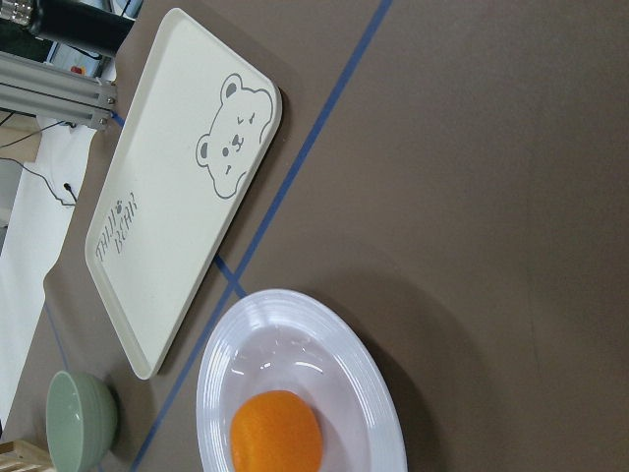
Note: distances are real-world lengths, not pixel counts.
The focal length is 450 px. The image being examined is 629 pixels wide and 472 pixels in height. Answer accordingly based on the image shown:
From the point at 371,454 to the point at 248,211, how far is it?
23.5cm

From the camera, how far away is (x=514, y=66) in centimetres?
26.9

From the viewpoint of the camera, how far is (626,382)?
223 mm

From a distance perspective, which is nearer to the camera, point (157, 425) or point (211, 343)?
point (211, 343)

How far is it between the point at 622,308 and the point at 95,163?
670 millimetres

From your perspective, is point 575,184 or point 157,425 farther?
point 157,425

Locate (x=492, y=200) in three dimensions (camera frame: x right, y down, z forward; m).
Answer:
(0.107, -0.021, 0.273)

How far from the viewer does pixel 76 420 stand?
61.3 centimetres

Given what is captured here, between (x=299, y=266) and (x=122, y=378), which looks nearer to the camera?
(x=299, y=266)

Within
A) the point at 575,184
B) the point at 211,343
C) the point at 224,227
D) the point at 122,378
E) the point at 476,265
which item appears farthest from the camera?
the point at 122,378

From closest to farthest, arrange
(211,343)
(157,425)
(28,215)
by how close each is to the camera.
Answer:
(211,343) < (157,425) < (28,215)

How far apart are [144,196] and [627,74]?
501 millimetres

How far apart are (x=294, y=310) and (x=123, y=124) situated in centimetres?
42.6

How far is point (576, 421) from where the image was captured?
0.236 metres

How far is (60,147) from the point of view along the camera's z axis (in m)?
1.045

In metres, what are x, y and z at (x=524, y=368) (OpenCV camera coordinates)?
(0.118, 0.075, 0.255)

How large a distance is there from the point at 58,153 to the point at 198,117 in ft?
2.391

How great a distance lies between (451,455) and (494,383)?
0.184 feet

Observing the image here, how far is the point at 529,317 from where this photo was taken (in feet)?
0.837

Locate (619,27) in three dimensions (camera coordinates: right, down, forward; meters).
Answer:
(0.158, -0.108, 0.234)

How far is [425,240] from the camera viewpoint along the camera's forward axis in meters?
0.302

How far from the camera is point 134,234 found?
1.903 feet

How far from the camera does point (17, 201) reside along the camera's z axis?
126.6cm
